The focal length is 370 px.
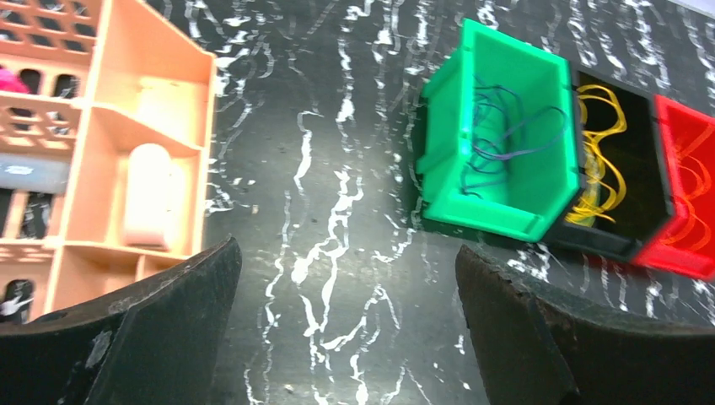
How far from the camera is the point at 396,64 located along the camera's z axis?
15.57 inches

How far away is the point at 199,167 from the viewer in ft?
0.86

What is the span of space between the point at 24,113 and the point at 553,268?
484 mm

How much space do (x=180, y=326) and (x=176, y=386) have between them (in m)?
0.02

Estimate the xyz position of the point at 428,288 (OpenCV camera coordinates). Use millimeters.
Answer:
(71, 75, 334)

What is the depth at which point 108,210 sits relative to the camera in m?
0.23

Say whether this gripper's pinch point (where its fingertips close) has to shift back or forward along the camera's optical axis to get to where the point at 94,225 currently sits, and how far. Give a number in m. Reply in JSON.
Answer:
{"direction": "forward", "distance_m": 0.064}

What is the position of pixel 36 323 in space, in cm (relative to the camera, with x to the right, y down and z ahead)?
(-6.1, 2.3, 7.0)

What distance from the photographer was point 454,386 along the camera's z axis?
31.5 cm

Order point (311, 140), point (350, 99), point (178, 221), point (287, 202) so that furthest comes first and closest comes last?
1. point (350, 99)
2. point (311, 140)
3. point (287, 202)
4. point (178, 221)

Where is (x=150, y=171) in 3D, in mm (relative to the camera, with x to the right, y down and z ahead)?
(-126, -22, 229)

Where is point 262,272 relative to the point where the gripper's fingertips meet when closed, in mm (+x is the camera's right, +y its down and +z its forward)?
(-69, 35, 143)

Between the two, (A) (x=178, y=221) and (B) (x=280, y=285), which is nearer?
(A) (x=178, y=221)

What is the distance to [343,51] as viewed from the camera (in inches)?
14.93

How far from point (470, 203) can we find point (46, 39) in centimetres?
36.1

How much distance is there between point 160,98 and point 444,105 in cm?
25.2

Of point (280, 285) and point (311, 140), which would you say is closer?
point (280, 285)

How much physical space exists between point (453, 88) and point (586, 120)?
207 millimetres

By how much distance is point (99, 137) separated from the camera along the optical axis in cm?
21.4

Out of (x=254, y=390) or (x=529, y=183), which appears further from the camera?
(x=529, y=183)

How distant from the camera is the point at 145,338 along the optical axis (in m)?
0.08

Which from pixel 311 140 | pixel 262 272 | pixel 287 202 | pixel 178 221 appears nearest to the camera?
pixel 178 221

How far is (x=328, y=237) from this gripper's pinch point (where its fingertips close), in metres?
0.17

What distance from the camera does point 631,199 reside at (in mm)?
389

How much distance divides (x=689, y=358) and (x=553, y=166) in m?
0.33

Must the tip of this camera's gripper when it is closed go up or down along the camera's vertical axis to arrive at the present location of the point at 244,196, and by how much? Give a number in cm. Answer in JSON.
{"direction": "up", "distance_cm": 2.6}

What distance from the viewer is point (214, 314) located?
12.4cm
